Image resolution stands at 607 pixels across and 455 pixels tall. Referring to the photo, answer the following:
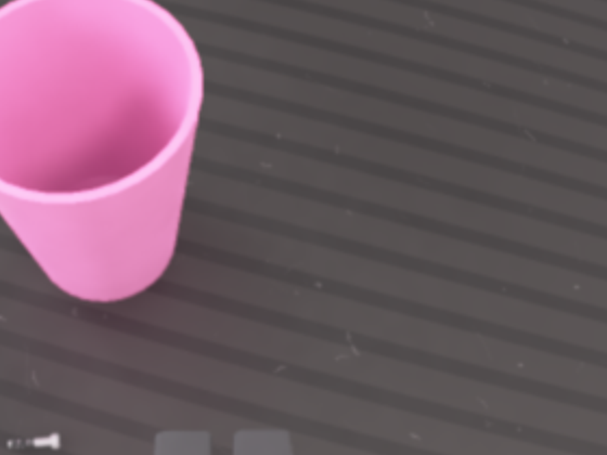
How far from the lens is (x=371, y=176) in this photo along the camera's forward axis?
1.342 feet

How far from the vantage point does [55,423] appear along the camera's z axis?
13.77 inches

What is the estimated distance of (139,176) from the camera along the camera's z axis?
275 millimetres

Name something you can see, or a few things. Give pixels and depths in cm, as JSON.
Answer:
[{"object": "bolt", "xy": [37, 443], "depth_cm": 34.1}, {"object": "cup", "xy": [81, 128], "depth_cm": 36.5}]

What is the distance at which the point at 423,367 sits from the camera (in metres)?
0.373

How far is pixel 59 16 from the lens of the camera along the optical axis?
12.28 inches

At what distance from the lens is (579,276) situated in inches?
15.61

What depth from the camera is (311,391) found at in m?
0.365
